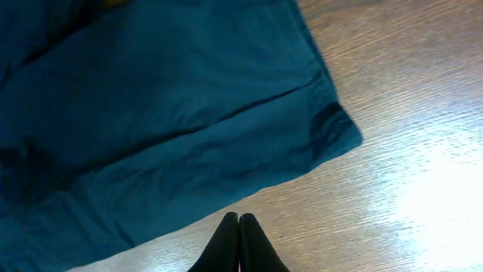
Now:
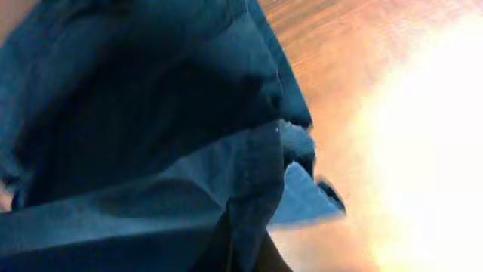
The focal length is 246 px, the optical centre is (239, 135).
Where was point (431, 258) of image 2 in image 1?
out of view
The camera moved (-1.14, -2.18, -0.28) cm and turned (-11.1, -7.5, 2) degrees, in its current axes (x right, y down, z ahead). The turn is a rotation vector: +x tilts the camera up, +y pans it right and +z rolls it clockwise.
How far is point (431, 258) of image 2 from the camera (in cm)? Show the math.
Same point in image 1: out of view, so can't triangulate
Estimated depth: about 24.2 cm
